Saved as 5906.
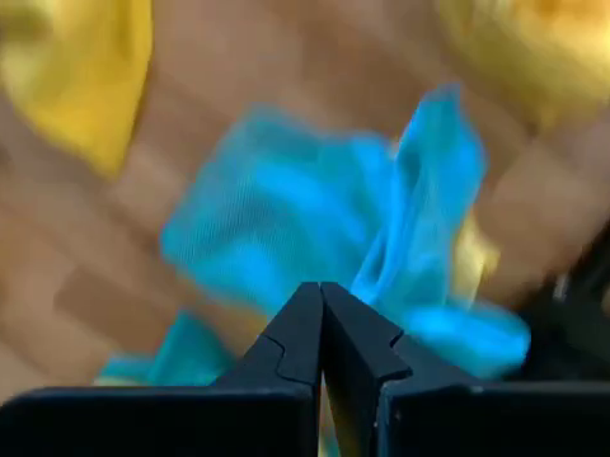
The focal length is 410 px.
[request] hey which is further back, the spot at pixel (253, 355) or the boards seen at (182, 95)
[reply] the boards seen at (182, 95)
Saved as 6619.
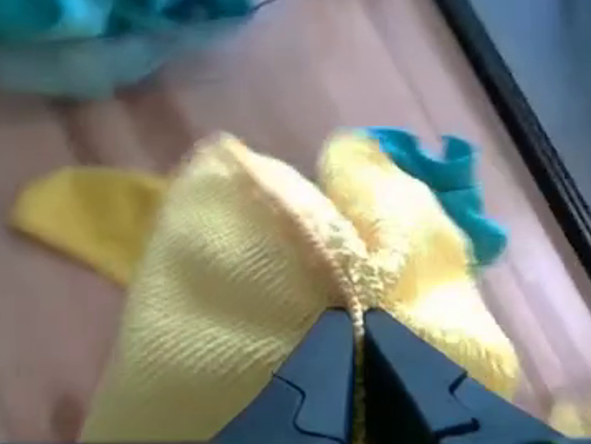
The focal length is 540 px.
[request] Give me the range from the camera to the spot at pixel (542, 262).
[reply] 20 inches
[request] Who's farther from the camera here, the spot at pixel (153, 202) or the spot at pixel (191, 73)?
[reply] the spot at pixel (191, 73)
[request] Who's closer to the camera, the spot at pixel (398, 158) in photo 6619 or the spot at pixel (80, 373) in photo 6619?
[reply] the spot at pixel (80, 373) in photo 6619
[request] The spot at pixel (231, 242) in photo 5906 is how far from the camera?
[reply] 10 inches
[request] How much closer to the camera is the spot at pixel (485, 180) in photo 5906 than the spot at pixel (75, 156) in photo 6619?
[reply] 2 inches
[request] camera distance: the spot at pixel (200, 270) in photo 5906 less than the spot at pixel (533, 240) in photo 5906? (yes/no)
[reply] yes
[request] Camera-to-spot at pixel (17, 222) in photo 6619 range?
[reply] 13 inches
